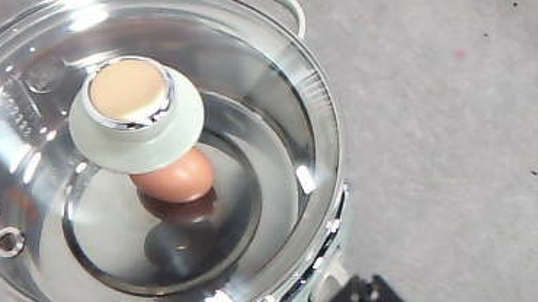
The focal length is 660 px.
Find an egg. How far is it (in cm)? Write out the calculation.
Position in the image: (181, 176)
Endpoints: (146, 195), (213, 167)
Size in the image = sqrt((213 - 146)^2 + (195 - 167)^2) = 73 px
Physical size: about 4.6 cm
Distance = focal length * physical size / size in the image = 660 * 4.6 / 73 = 41.6 cm
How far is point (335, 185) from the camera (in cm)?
40.3
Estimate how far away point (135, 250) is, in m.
0.467
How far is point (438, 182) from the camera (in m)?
0.560
